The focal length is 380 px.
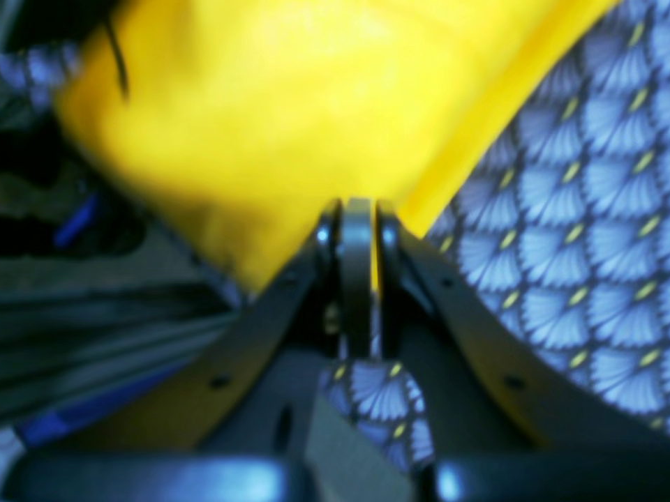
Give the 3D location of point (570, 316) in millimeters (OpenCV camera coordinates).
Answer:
(104, 29, 159)

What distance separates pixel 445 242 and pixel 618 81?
103 mm

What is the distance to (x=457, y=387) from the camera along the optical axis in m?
0.07

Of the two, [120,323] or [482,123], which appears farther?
[120,323]

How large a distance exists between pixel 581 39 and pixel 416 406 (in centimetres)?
18.3

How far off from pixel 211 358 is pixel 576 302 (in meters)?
0.16

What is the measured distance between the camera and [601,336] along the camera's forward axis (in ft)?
0.51

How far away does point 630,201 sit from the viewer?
0.15 m

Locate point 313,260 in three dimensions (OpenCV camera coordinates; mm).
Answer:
(-5, 2, 92)

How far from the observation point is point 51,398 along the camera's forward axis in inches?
9.86

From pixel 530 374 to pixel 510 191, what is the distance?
0.13 meters

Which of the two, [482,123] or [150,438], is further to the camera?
[482,123]

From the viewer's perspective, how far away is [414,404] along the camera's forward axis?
17.6cm

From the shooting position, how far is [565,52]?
16.1cm

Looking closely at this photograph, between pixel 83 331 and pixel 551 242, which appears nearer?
pixel 551 242

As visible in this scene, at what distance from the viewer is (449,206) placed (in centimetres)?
17.4

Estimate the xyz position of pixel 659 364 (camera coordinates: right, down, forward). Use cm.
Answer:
(13.8, 4.8, 14.9)

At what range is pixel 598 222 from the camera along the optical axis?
15.7 cm

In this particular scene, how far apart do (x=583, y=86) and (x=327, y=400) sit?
0.19 m

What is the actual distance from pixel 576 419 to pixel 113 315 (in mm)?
309

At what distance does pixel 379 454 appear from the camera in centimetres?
17.9

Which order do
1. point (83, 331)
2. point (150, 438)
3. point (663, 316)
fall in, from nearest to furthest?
point (150, 438)
point (663, 316)
point (83, 331)

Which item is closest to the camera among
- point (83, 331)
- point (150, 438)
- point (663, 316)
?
point (150, 438)
